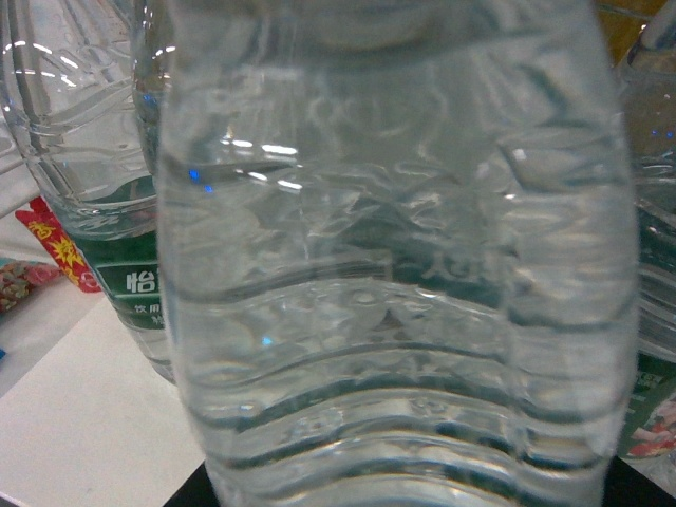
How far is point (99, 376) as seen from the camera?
0.905ft

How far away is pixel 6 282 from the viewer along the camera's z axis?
2.127 feet

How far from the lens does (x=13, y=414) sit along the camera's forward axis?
0.26 metres

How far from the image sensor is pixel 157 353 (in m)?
0.22

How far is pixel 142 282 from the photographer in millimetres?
179

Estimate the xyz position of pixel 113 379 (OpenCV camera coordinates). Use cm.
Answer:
(-15.2, 7.7, 27.3)

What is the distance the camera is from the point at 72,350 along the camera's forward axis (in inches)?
11.62

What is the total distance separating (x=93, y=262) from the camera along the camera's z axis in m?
0.17

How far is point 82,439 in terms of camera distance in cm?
24.2

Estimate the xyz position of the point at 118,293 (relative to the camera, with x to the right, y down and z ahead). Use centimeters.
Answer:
(-9.9, 1.3, 18.2)

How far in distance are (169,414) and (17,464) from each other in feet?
0.28

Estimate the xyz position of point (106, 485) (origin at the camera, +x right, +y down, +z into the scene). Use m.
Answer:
(-0.127, 0.118, 0.221)

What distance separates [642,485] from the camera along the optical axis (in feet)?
0.24
